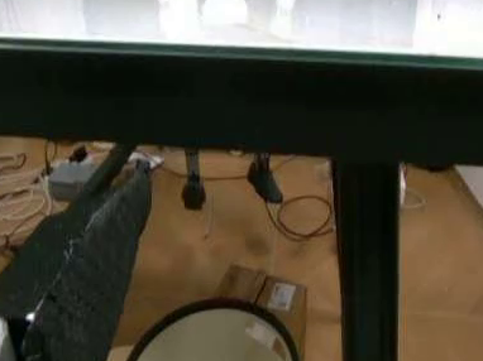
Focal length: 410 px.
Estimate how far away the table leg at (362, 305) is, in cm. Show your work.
Real size ≈ 4.3 cm
Edge pixels: (342, 305), (397, 305)
Apparent size = 397 - 342 = 55 px
Depth = focal length * real size / apparent size = 410 * 4.3 / 55 = 32.1 cm
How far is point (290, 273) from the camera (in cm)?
137.6
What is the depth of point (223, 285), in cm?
100.7
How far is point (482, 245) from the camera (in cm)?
148.7
